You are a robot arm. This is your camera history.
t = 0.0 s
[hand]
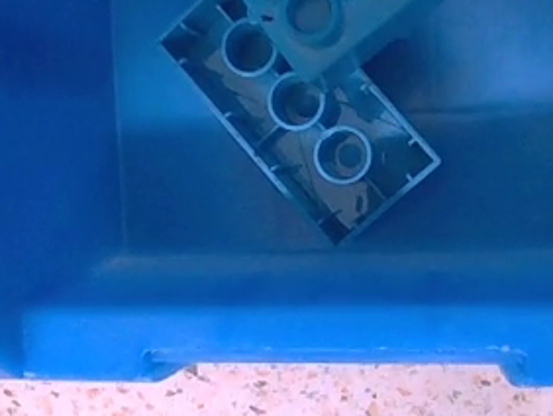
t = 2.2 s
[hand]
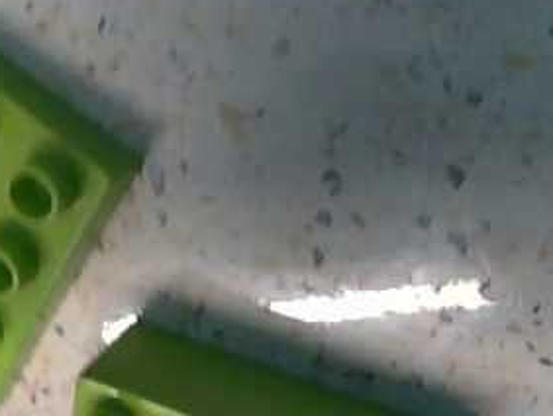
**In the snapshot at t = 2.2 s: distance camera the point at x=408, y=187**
11.1 cm

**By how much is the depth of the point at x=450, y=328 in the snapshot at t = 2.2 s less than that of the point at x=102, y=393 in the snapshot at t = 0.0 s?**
10.0 cm

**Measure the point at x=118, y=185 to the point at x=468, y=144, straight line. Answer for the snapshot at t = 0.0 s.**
9.0 cm

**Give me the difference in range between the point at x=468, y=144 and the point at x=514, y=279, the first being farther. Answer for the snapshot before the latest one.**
3.1 cm

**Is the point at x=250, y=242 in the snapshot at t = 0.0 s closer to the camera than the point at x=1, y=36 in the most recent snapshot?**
no

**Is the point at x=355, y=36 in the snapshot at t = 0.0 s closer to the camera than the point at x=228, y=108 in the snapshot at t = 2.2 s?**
no

